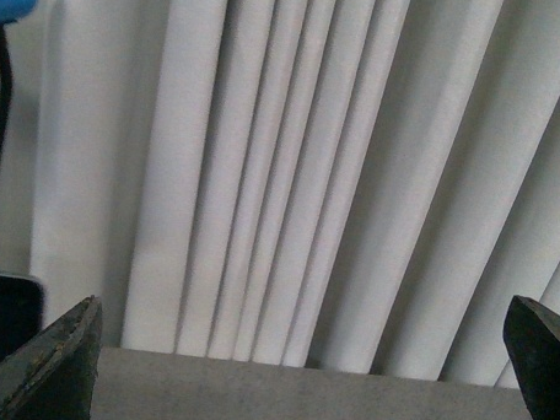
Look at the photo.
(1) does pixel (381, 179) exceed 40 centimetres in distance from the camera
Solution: Yes
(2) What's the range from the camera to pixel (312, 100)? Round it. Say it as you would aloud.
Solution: Forty-four centimetres
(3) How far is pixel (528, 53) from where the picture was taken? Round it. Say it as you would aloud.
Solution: Forty-eight centimetres
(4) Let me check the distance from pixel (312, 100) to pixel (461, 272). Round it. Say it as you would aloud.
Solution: Twenty-seven centimetres
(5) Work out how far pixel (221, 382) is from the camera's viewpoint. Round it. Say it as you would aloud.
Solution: Fifty-two centimetres
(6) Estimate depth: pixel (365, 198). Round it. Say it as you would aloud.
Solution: Fifty-four centimetres
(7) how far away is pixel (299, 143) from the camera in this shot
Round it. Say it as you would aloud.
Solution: Forty-six centimetres
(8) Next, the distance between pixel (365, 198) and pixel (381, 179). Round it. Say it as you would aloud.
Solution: Three centimetres
